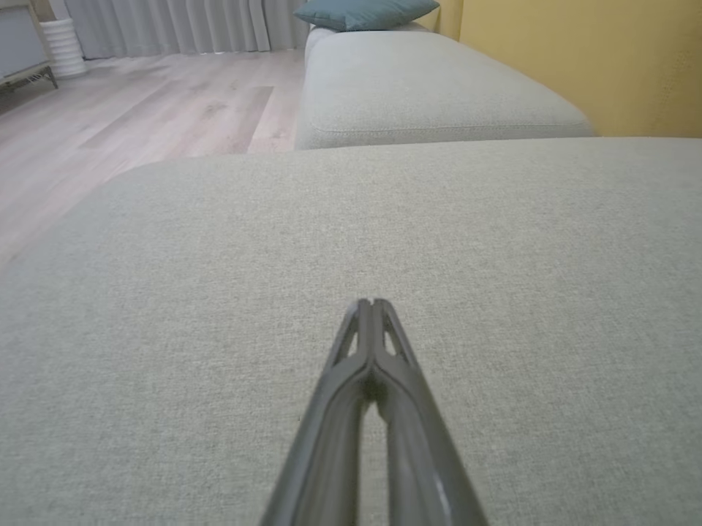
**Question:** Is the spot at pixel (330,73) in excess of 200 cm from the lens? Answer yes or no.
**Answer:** no

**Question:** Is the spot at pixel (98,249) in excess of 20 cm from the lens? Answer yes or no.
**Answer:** yes

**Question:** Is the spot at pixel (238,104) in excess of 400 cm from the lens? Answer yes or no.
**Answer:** no

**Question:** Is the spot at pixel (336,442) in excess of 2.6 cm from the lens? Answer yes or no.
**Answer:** yes

